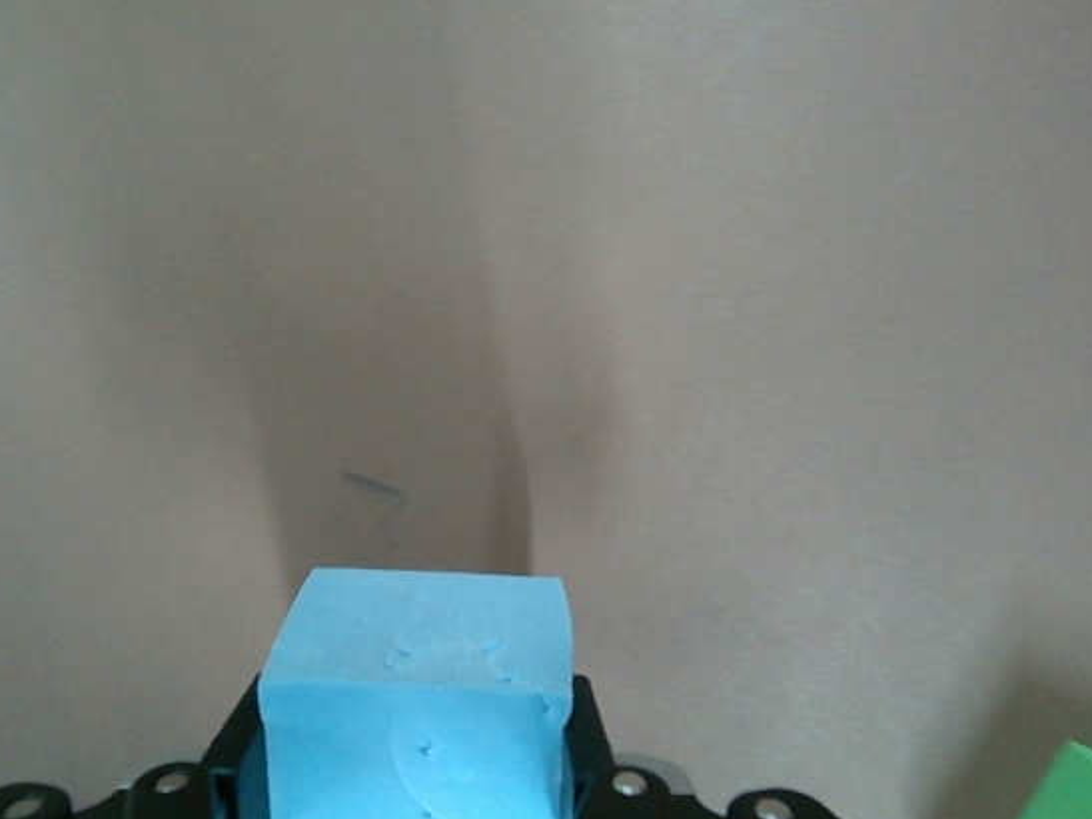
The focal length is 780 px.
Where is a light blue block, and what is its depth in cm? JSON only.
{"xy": [416, 700], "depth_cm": 13.4}
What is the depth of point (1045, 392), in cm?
19.1
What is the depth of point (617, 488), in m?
0.21
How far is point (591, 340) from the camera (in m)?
0.21
